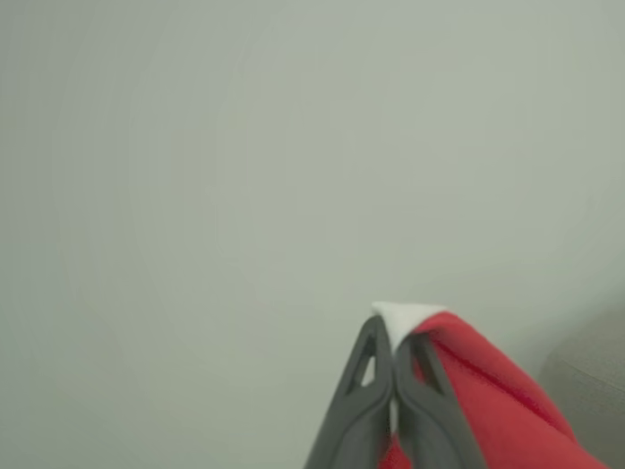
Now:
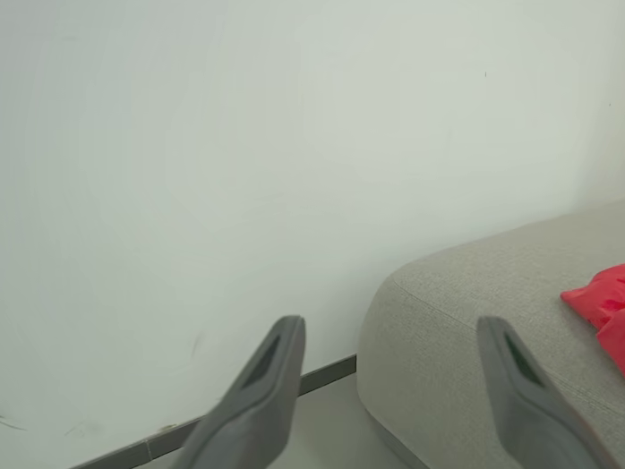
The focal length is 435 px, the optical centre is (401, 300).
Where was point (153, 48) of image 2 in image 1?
[344, 202]
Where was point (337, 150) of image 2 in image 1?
[488, 242]
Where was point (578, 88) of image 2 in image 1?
out of view
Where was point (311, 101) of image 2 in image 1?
[463, 208]
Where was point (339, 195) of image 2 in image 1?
[495, 279]
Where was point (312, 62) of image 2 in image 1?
[460, 177]
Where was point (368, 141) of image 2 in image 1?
[515, 227]
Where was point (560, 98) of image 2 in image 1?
out of view
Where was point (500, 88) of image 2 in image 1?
out of view
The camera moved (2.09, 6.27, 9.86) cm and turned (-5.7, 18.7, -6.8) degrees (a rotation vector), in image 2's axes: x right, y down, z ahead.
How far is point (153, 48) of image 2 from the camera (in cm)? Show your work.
Same point in image 1: (344, 202)
Lens distortion: too large to triangulate
Depth ≈ 51.7 cm
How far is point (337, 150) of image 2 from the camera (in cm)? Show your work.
Same point in image 1: (488, 242)
Lens distortion: small
With the camera's turn undone = (488, 242) rotated by (5.7, -18.7, 6.8) degrees = (354, 200)
Disparity in y = 200 − 150 = 50 px
Pixels from centre = 200 − 300 = -100 px
Depth = (focal length × move down − pixels from centre × move ahead) ÷ disparity = (435 × 6.27 − (-100) × 9.86) ÷ 50 = (2727.45 − (-986)) ÷ 50 = 3713.45 ÷ 50 = 74.3 cm
